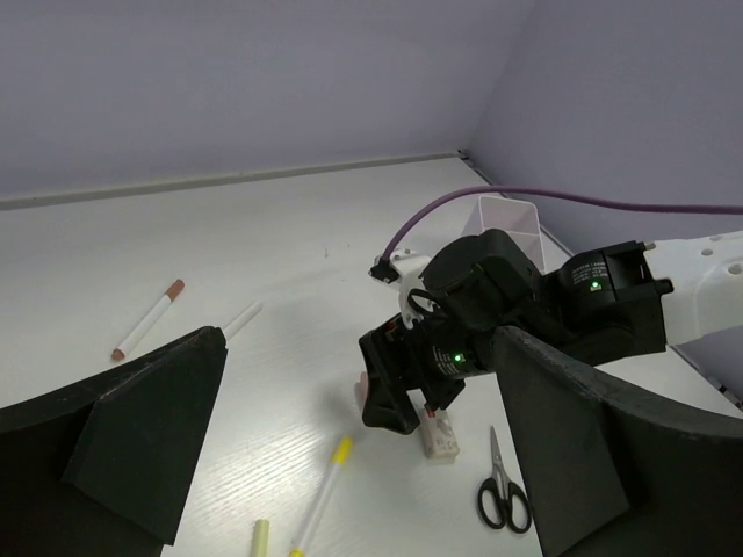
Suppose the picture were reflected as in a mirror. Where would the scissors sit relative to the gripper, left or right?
Left
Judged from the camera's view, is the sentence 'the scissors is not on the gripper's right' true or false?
False
